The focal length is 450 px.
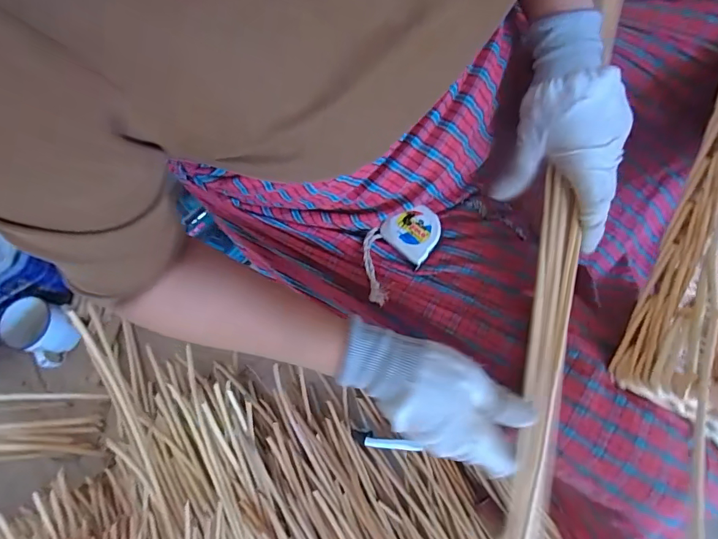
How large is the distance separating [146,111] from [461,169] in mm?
284

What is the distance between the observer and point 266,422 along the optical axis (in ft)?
2.351

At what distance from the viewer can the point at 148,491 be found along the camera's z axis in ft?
2.239

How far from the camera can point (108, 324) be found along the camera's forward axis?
0.851 meters

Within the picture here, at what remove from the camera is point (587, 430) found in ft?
1.202

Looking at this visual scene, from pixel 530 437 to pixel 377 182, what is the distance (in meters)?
0.247

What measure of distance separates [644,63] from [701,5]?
0.071m

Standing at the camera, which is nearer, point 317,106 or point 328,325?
point 317,106

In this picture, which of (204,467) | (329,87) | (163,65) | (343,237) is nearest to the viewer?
(163,65)

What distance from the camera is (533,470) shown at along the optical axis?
1.124ft

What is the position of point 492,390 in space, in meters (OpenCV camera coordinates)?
(0.105, 0.094, 0.343)

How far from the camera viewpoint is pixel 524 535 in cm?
33.0

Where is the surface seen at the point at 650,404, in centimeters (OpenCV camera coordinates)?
(25.7, 11.9, 37.7)

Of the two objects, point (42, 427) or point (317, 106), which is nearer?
point (317, 106)

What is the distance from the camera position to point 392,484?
689 mm

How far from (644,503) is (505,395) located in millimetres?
152

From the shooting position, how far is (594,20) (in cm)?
36.4

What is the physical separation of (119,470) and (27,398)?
0.208m

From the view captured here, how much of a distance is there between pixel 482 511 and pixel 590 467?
1.062ft

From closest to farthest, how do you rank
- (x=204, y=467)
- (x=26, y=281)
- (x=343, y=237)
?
(x=343, y=237)
(x=204, y=467)
(x=26, y=281)

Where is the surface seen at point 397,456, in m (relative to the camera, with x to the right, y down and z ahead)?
(0.063, 0.297, 0.704)

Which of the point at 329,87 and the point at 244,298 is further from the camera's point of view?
the point at 244,298

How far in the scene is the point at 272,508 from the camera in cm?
66.0
